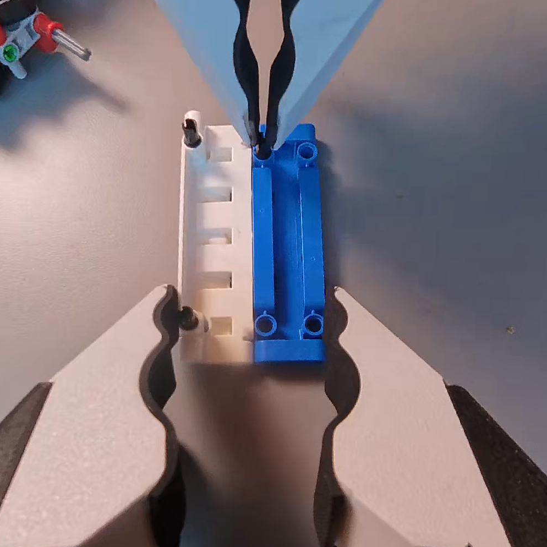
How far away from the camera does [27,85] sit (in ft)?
0.612

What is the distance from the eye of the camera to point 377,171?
0.576ft

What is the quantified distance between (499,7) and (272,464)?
7.98 inches

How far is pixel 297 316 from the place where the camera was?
0.499 feet

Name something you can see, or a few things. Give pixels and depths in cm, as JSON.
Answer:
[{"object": "white panel", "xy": [215, 239], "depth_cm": 16.1}, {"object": "blue panel", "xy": [290, 245], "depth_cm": 16.1}, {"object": "grey tabletop", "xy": [524, 204], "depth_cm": 17.2}]

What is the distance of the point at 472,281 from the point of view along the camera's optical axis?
6.32 inches

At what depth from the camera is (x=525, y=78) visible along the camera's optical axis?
19.1 cm

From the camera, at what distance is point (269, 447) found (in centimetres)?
13.8

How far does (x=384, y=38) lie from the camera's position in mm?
197

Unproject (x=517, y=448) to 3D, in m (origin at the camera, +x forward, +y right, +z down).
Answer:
(0.077, 0.043, 0.032)

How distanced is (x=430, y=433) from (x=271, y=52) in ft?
0.541

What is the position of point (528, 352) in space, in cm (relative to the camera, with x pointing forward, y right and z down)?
(15.2, 8.6, 2.9)

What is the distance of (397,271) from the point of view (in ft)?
0.530
